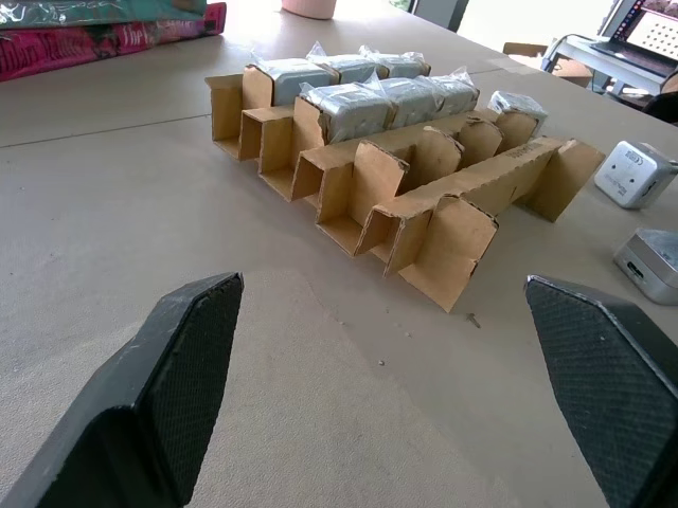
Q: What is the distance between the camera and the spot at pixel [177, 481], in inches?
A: It's roughly 2.6 in from the lens.
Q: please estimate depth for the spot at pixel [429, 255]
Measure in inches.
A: Maybe 7.8 in.
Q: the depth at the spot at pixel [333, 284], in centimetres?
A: The depth is 19.9 cm.
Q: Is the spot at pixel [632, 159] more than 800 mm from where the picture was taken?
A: no
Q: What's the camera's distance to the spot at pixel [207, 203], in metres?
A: 0.220 m, roughly.
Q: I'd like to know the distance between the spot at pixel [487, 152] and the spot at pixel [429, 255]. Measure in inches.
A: 4.5 in or so.
